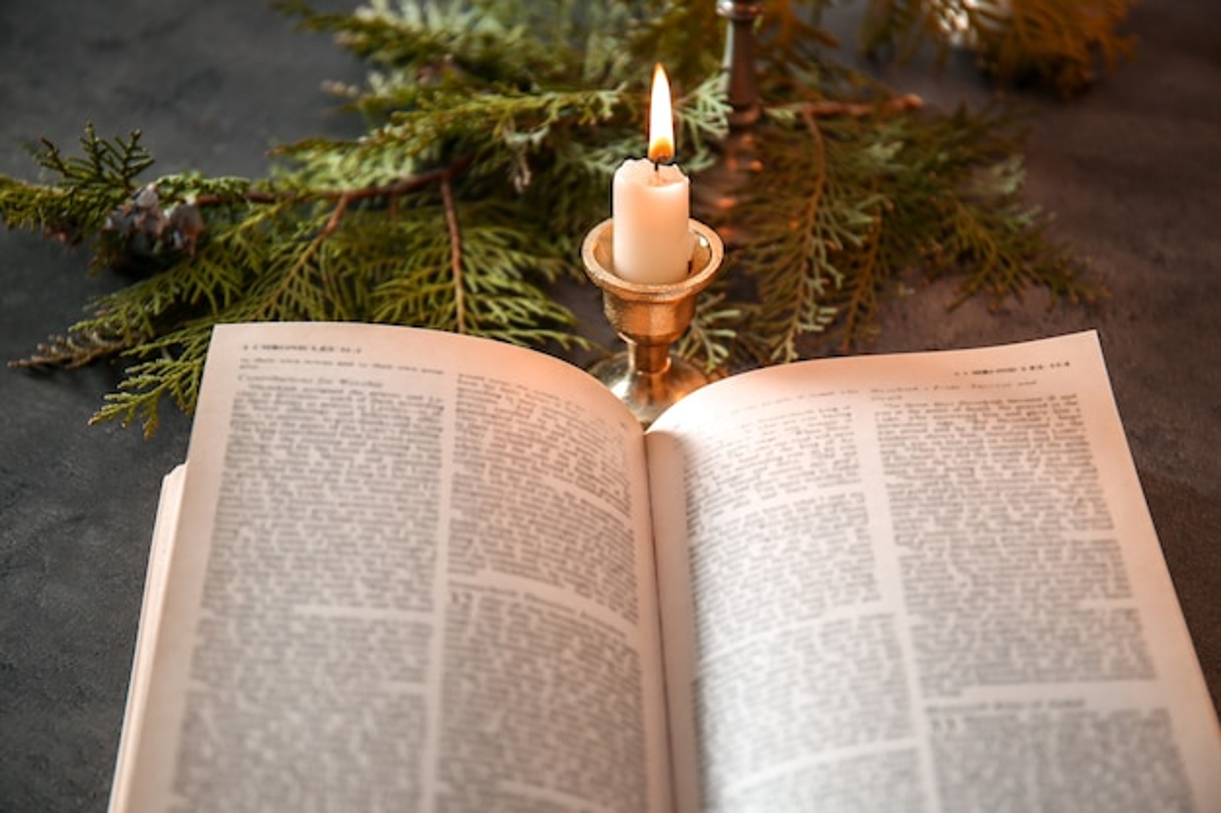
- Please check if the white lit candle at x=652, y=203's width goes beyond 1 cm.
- yes
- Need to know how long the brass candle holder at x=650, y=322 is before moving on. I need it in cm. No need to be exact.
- 6 cm
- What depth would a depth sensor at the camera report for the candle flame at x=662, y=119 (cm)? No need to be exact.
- 61 cm
